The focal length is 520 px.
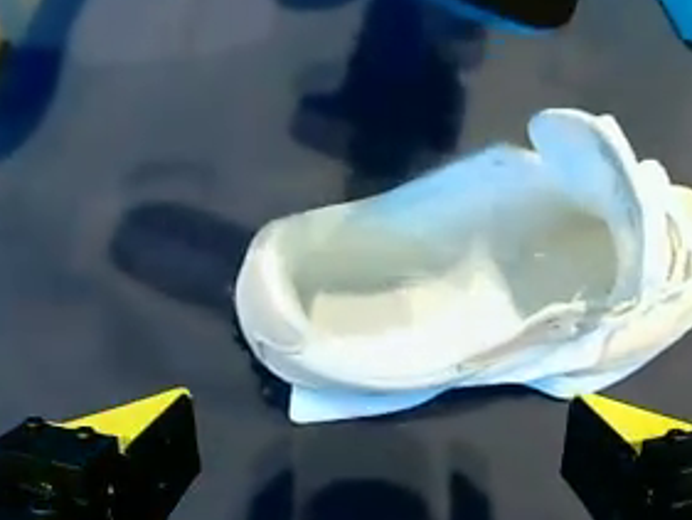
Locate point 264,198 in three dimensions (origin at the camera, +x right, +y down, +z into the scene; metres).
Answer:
(-0.053, -0.039, 0.331)

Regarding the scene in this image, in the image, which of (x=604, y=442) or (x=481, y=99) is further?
(x=481, y=99)

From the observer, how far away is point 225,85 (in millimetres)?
369

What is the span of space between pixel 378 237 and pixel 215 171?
0.155 metres

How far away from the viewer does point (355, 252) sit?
241 millimetres

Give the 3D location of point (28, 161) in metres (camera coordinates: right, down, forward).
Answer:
(-0.255, -0.072, 0.353)

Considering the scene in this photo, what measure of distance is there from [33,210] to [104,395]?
153 millimetres

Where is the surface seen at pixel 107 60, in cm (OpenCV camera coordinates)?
(-20.9, -16.6, 39.0)

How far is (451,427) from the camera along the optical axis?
27.2cm

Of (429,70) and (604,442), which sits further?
(429,70)

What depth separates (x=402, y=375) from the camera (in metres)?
0.201

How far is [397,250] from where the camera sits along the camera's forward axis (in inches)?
9.60

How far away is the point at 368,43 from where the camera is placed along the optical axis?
37.9cm

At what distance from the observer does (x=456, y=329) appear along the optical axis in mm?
259

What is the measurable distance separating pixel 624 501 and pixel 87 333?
0.308 metres

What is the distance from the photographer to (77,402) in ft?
0.928

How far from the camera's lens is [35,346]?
0.976 feet

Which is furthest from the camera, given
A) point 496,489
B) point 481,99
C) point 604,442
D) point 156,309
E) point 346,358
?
point 481,99

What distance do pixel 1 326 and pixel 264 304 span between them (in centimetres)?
24.6

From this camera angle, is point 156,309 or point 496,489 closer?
point 496,489

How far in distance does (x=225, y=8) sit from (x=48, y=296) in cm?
27.8

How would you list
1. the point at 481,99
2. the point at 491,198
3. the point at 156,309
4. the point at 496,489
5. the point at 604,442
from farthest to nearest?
the point at 481,99
the point at 156,309
the point at 496,489
the point at 491,198
the point at 604,442

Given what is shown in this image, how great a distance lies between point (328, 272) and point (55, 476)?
0.618ft
